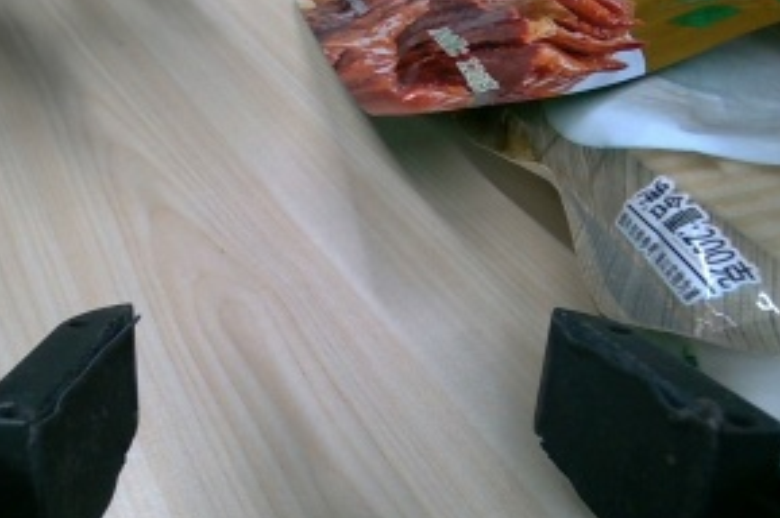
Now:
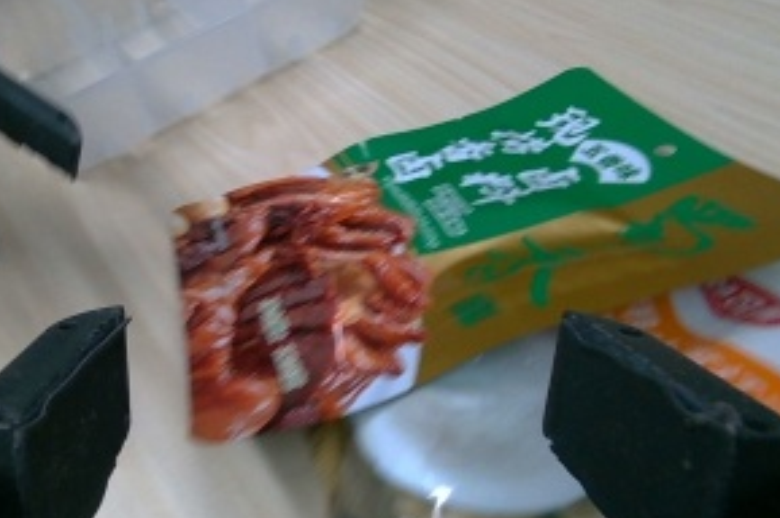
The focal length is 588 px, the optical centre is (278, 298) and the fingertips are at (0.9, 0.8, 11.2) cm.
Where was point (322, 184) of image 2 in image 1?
out of view
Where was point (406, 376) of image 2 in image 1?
[631, 68]
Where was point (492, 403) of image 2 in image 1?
[732, 103]
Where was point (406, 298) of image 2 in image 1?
[606, 21]
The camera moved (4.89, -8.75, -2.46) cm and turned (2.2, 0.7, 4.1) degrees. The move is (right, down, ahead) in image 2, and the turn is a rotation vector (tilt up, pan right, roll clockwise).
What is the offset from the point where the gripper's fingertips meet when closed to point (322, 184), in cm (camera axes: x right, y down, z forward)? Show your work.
In image 1: out of view, so can't triangulate
Depth: about 27.9 cm
Right of the camera = (x - centre x) * depth / focal length = (322 - 278) * 27.9 / 588 = 2.1 cm
Down from the camera = (y - centre y) * depth / focal length = (184 - 298) * 27.9 / 588 = -5.4 cm
Offset = (right, down, depth) - fingertips = (2.1, -5.4, 27.9) - (0.9, 0.8, 11.2) = (1.2, -6.2, 16.7) cm
If I closed now, would that point be between the fingertips? no
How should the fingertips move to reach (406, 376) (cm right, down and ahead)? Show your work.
In image 1: (631, 68)
Lens distortion: small
With the camera's turn undone = (631, 68) rotated by (-2.2, -0.7, -4.1) degrees = (600, 71)
Disparity in y = 71 - 376 = -305 px
Pixels from centre = 71 - 298 = -227 px
Depth = (focal length * move down - pixels from centre * move ahead) / disparity = (588 * (-8.75) - (-227) * (-2.46)) / (-305) = (-5145 - 558.42) / (-305) = -5703.42 / (-305) = 18.7 cm
Right of the camera = (x - centre x) * depth / focal length = (406 - 278) * 18.7 / 588 = 4.1 cm
Down from the camera = (y - centre y) * depth / focal length = (376 - 298) * 18.7 / 588 = 2.5 cm
Offset = (right, down, depth) - fingertips = (4.1, 2.5, 18.7) - (0.9, 0.8, 11.2) = (3.2, 1.7, 7.5) cm
If I closed now, would that point be between the fingertips? no
